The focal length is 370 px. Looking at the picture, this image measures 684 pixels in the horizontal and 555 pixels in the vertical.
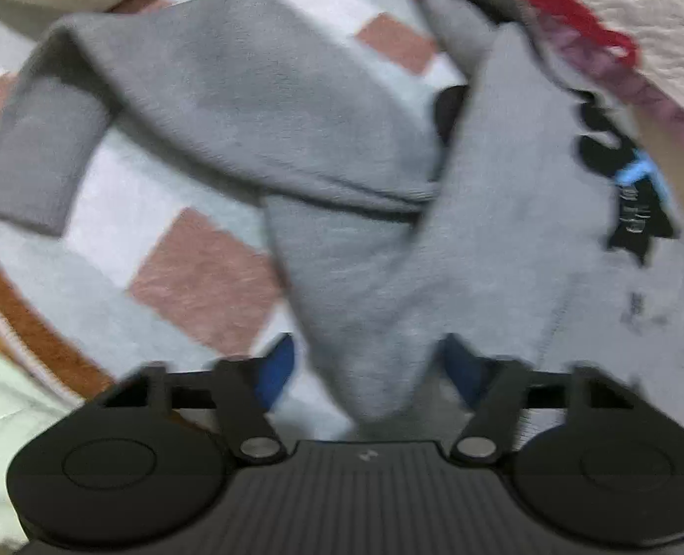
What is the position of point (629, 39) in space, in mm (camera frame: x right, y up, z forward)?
(371, 309, 297)

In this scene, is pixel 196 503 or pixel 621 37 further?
pixel 621 37

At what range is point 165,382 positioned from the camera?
87mm

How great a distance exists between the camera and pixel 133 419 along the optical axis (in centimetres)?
6.6

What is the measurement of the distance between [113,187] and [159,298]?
0.069 m

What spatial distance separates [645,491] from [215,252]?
18.1 centimetres

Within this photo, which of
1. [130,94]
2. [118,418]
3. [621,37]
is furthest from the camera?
[621,37]

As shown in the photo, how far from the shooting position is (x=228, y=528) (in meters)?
0.043

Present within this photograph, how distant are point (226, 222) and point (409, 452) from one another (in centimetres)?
14.8

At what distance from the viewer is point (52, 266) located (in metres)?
0.147

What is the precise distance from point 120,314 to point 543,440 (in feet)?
0.555

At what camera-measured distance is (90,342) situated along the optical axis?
143mm

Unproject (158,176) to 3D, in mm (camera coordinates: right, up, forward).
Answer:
(-99, 52, 176)

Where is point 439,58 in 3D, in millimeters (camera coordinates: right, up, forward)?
(80, 184, 265)

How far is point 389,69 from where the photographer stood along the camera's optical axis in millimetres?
243

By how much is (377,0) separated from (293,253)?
0.895 feet

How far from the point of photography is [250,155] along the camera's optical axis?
0.581 feet

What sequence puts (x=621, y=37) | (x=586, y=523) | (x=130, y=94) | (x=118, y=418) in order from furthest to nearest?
(x=621, y=37), (x=130, y=94), (x=118, y=418), (x=586, y=523)

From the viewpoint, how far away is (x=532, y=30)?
0.246 m

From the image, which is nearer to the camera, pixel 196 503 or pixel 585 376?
pixel 196 503

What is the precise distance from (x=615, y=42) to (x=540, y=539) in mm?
551

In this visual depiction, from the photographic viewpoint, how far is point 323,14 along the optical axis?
0.250m
